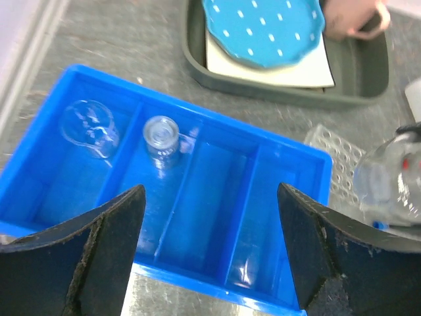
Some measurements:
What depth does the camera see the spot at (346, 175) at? Approximately 42.1 cm
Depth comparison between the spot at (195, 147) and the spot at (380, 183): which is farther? The spot at (195, 147)
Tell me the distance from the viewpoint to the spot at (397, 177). Approximately 21.4 cm
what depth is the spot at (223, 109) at Approximately 41.9 cm
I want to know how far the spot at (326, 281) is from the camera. Approximately 8.5 cm
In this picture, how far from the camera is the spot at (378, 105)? Approximately 47.9 cm
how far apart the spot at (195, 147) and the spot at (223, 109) Approximately 8.5 cm
